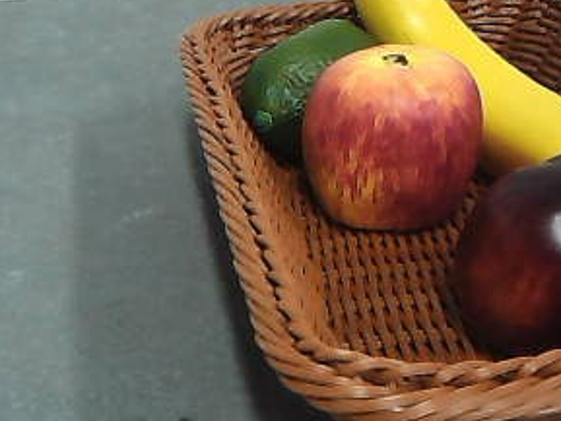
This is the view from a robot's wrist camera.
[INFO] nearest pick (the green fruit located at (292,82), the red-orange apple located at (389,136)): The red-orange apple
[INFO] the point at (270,227) depth: 27 cm
[INFO] the plum located at (560,253) camera distance: 27 cm
[INFO] the brown wicker basket located at (365,332) camera range: 31 cm
[INFO] depth to the point at (261,30): 45 cm
[INFO] depth of the point at (550,295): 27 cm
[INFO] more remote of the point at (99,53) and the point at (503,328): The point at (99,53)
[INFO] camera depth of the point at (402,247): 36 cm
